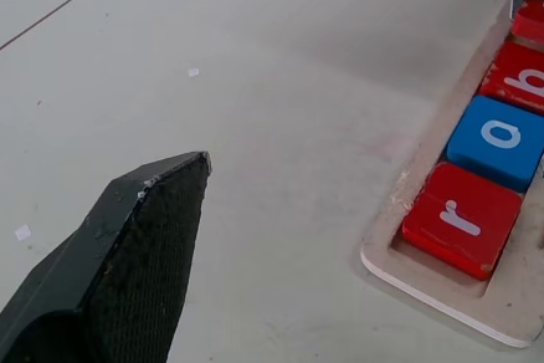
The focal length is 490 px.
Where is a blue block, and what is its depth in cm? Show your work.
Location: (498, 139)
Endpoints: (457, 125), (540, 158)
Size in the image = sqrt((540 - 457)**2 + (158 - 125)**2) = 89 px
Real size ~ 3.2 cm
Depth = focal length * real size / size in the image = 490 * 3.2 / 89 = 17.6 cm
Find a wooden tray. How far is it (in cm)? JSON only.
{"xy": [507, 306], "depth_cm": 15.0}
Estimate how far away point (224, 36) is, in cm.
24.4
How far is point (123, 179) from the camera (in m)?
0.08
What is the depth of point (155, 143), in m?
0.20
